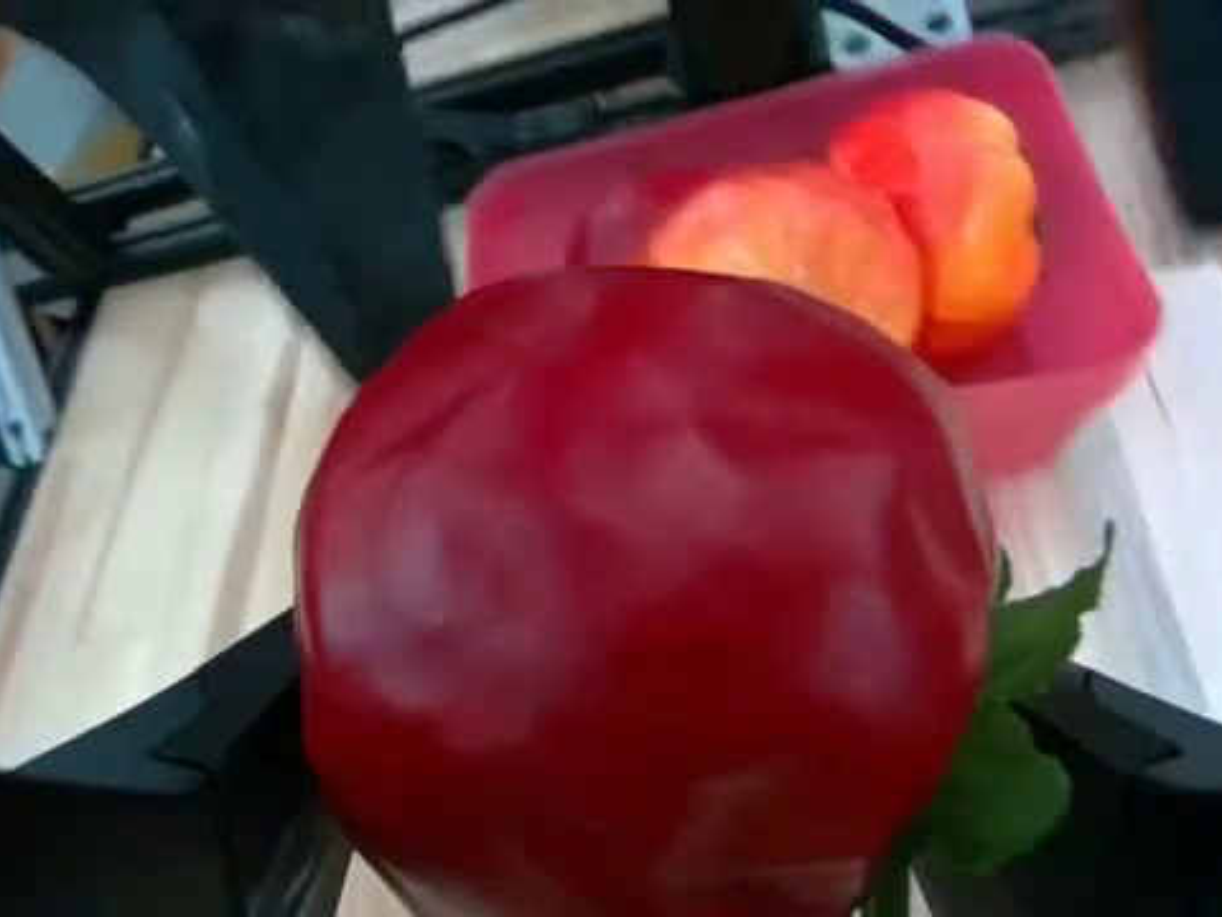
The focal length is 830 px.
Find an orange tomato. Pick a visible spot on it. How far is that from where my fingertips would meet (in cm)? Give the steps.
Where the fingertips would meet: pixel (612, 606), depth ≈ 10.9 cm
Orange tomato: pixel (935, 149), depth ≈ 22.8 cm
Ahead = object depth − fingertip depth = 22.8 − 10.9 = 11.9 cm
Right of the fingertips ≈ 10.2 cm
Down from the fingertips ≈ -10.7 cm
Distance = √(ahead² + right² + down²) = √(11.9² + 10.2² + (-10.7)²) = 19.0 cm
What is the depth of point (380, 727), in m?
0.062
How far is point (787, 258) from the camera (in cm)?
20.6
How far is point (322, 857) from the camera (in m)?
0.078
